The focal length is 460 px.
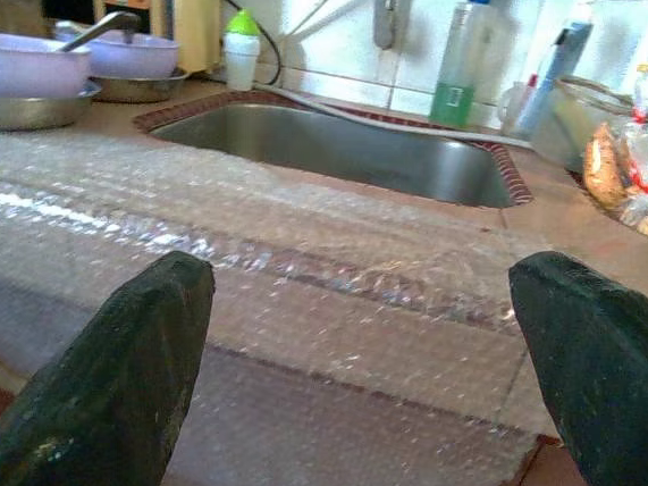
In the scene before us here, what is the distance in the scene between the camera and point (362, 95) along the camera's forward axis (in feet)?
2.535

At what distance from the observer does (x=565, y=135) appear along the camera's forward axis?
0.567 meters

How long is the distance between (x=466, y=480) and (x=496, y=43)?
627mm

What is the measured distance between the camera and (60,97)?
0.402 m

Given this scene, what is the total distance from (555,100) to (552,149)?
0.199 ft

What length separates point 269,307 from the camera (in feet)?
0.905

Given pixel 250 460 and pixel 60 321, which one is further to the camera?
pixel 250 460

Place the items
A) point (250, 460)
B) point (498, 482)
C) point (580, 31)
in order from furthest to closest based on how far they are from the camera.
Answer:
1. point (580, 31)
2. point (250, 460)
3. point (498, 482)

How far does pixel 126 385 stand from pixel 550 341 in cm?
7.4

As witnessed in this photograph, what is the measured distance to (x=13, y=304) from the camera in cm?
35.7

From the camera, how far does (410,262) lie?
0.274 metres

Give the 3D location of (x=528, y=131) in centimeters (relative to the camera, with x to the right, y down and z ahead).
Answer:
(29.5, -16.2, 65.3)

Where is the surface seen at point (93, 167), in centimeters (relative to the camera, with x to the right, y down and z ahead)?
(-17.3, -5.7, 34.1)

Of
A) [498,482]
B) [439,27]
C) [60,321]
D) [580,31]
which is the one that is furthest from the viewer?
[439,27]

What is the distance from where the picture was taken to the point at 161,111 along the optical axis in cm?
54.0

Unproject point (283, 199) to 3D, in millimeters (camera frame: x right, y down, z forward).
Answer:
(-30, -32, 331)

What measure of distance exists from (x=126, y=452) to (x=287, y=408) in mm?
273

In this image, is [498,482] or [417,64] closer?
[498,482]

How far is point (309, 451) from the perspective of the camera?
1.160 feet

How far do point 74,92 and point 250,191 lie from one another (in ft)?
0.699

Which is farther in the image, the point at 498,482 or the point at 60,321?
the point at 60,321

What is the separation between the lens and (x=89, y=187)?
1.006 feet

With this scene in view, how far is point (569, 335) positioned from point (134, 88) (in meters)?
0.564
